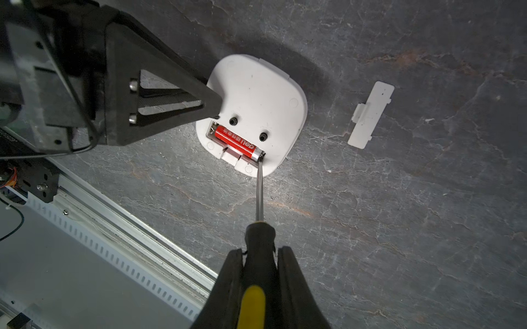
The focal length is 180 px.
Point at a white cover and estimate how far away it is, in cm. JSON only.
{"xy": [370, 113], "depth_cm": 17.6}
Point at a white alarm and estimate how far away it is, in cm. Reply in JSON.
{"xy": [256, 94], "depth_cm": 15.8}
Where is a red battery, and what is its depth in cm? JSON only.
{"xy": [238, 142], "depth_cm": 17.9}
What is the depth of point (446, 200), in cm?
18.7
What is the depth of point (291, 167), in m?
0.209
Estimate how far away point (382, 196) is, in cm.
19.9
